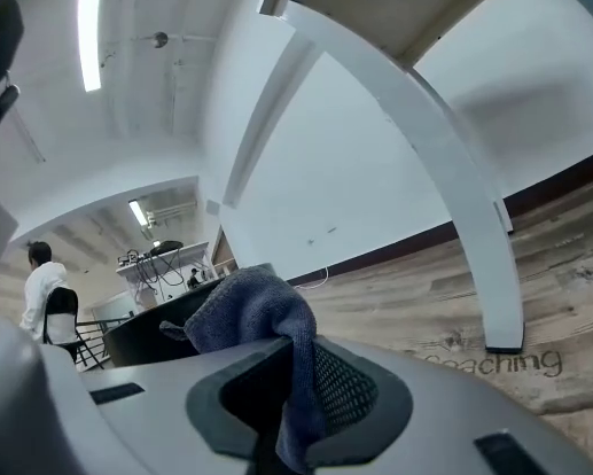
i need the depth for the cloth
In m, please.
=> about 0.100 m
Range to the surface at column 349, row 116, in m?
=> about 0.857 m
